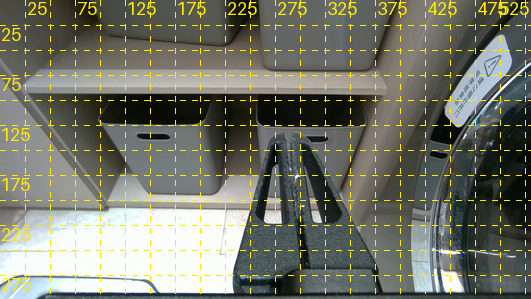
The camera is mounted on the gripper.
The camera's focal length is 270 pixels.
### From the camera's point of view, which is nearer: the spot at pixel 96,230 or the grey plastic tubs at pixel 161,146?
the grey plastic tubs at pixel 161,146

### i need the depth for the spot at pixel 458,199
0.333 m

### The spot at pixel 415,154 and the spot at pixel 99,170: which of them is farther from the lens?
the spot at pixel 99,170

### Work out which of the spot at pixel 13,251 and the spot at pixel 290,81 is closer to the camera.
the spot at pixel 290,81

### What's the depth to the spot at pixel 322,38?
0.505 m

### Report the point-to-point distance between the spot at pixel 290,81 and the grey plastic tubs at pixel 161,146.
0.352 m

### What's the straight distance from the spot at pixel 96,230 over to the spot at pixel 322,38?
0.805 m

